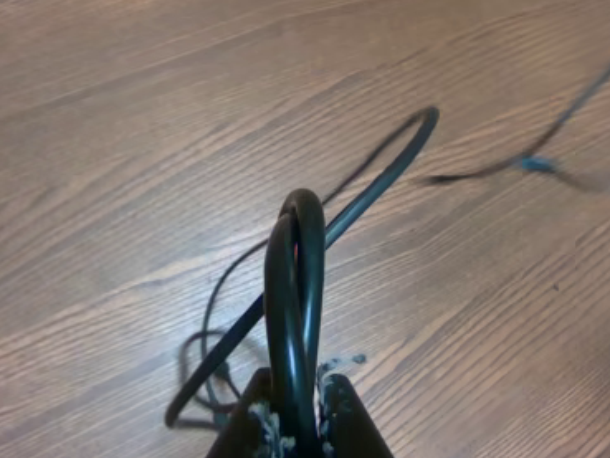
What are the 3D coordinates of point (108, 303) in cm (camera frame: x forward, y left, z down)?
(48.7, 17.7, 6.6)

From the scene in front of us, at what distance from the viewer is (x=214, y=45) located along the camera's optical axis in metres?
0.603

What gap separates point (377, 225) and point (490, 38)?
0.313 metres

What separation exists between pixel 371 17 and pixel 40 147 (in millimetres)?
408

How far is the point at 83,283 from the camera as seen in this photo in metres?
0.490

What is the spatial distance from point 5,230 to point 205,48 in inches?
11.08

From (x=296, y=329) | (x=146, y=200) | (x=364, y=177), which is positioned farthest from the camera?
(x=364, y=177)

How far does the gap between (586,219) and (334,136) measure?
0.300 meters

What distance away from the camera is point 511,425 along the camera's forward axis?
0.508 meters

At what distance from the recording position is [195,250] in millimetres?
517

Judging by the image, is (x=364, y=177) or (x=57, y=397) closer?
(x=57, y=397)

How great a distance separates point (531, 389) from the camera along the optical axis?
0.523 metres

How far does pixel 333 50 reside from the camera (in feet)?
2.056

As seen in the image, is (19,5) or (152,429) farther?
(19,5)

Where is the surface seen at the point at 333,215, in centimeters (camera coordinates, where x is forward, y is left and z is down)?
(55.2, -2.9, -1.4)

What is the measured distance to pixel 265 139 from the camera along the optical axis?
0.571 m

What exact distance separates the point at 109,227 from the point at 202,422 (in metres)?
0.198

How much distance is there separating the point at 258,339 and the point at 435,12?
467mm

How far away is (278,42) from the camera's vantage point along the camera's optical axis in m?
0.619

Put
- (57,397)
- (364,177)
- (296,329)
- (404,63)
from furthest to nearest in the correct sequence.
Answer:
(404,63), (364,177), (57,397), (296,329)

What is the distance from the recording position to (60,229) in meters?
0.503

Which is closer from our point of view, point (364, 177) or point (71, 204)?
point (71, 204)

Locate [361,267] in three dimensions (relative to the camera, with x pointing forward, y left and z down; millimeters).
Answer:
(538, -56, 37)
